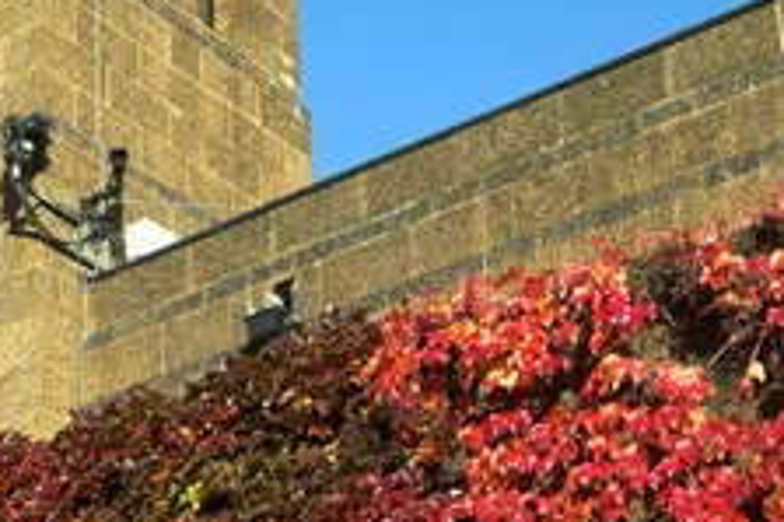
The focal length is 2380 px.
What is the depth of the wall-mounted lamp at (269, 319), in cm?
1002.3
